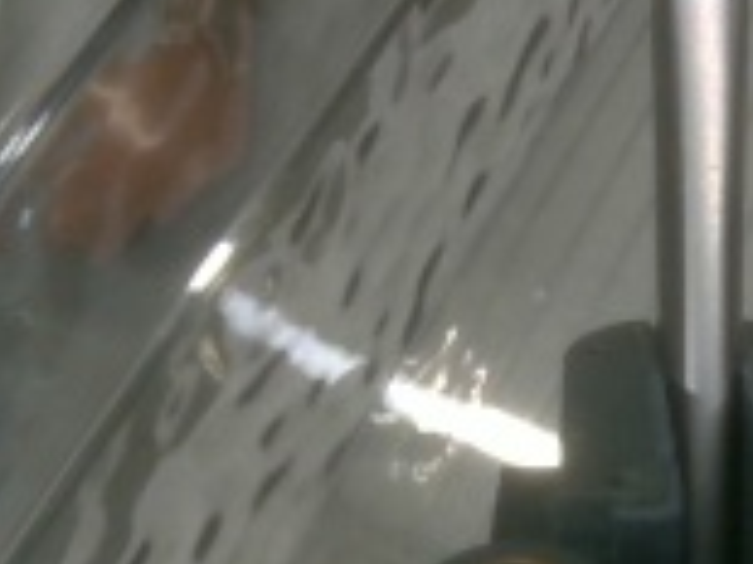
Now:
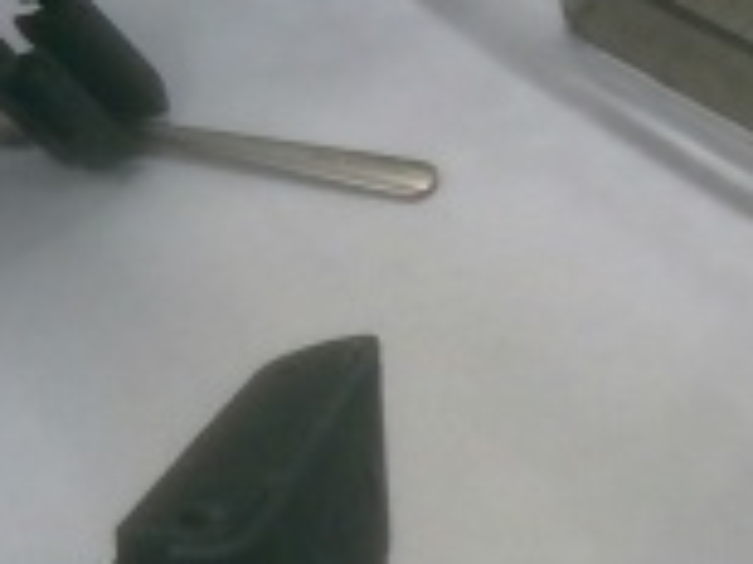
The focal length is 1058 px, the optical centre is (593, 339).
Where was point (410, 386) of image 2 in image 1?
out of view
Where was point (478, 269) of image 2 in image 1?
out of view
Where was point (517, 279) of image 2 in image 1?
out of view
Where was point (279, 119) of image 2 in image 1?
out of view
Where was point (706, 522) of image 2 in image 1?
out of view
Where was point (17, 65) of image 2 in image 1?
out of view
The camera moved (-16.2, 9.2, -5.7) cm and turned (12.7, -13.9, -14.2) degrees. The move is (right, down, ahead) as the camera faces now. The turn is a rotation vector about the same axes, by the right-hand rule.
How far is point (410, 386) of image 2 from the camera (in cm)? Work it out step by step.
In image 1: out of view, so can't triangulate
Estimated depth ≈ 25.9 cm
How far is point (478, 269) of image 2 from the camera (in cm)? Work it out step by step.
In image 1: out of view, so can't triangulate
Estimated depth ≈ 27.7 cm
